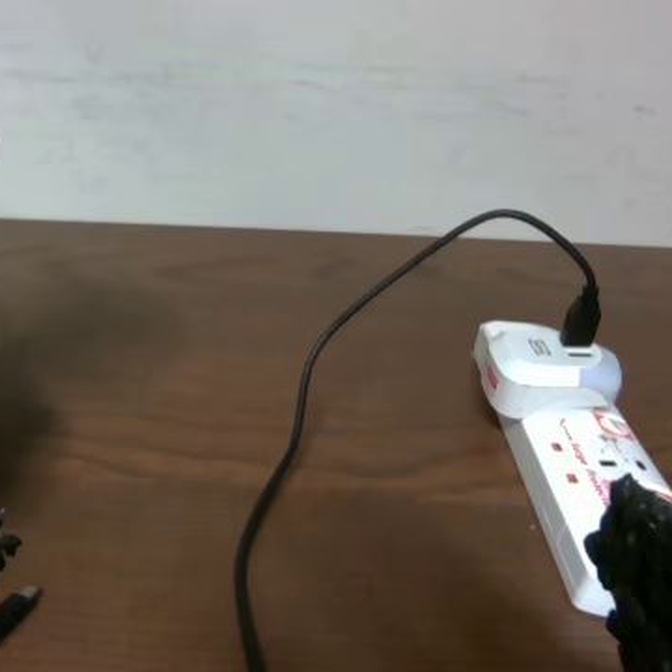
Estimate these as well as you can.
[request] how far till the fingertips are even with the white adapter at (551,383)
A: 22.4 centimeters
B: 11.5 centimeters
[reply] A: 22.4 centimeters
[request] How big is the sideways gap from the hand to the white adapter at (551,383), and which way?
A: 14.9 centimeters to the right
B: 14.9 centimeters to the left
[reply] A: 14.9 centimeters to the right
